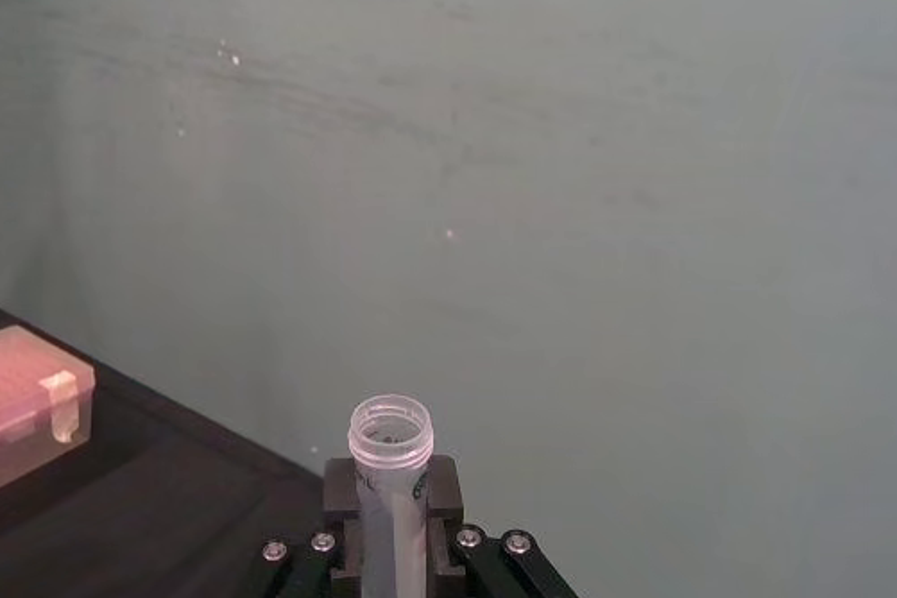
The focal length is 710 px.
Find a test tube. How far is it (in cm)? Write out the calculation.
Pixel: (394, 518)
Edge pixels: (360, 509), (425, 509)
Size in pixels = 425 - 360 = 65 px
Actual size: about 1.3 cm
Distance from the camera = focal length * actual size / size in pixels = 710 * 1.3 / 65 = 14.2 cm
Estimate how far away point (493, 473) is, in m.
0.82
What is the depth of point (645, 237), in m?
0.67
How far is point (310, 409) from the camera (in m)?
0.93
